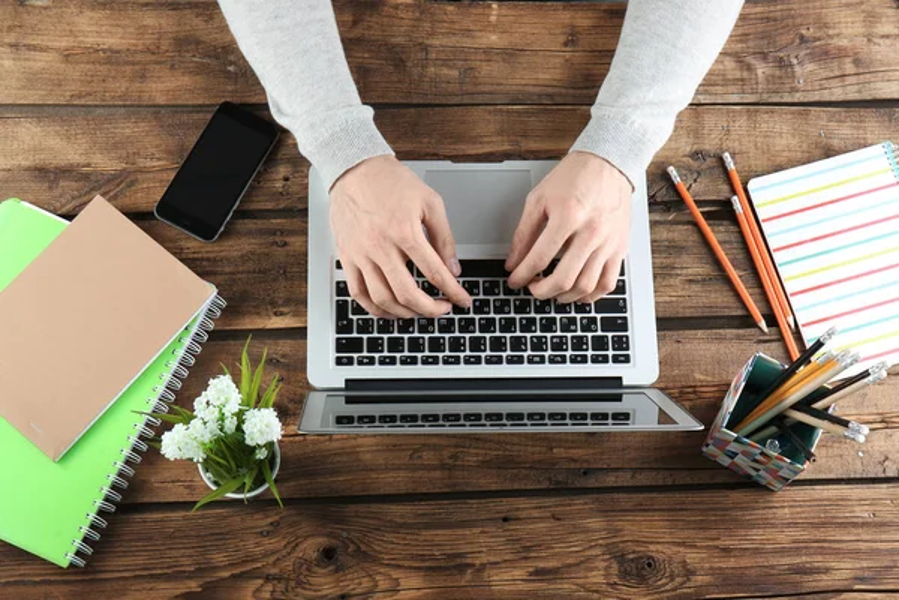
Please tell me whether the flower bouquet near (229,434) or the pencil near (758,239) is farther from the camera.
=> pencil
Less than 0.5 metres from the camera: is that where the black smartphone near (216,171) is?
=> No.
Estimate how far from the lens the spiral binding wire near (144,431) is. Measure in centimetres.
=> 89.6
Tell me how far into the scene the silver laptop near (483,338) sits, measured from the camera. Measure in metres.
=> 0.901
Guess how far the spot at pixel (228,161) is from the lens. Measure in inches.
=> 37.2
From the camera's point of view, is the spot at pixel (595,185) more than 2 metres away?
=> No.
